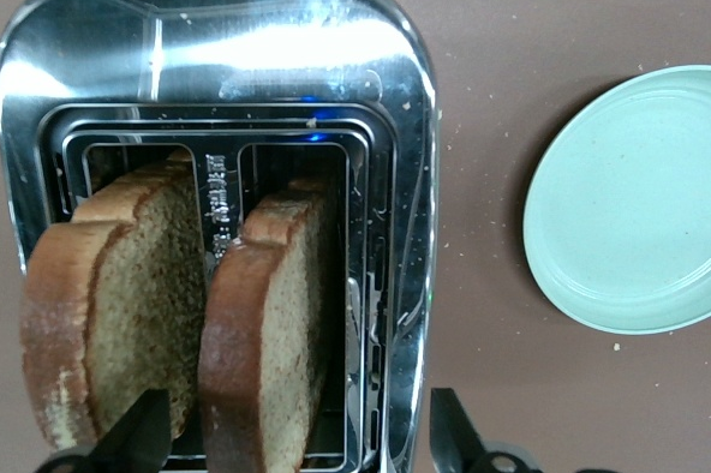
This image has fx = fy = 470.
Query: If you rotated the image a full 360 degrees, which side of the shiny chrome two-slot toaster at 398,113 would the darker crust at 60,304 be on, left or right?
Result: left
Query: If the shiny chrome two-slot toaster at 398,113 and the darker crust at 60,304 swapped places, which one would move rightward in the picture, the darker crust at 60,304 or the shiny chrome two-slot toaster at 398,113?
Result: the darker crust
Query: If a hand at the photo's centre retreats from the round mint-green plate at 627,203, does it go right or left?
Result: left
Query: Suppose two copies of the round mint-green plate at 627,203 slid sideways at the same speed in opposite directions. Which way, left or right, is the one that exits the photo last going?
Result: left
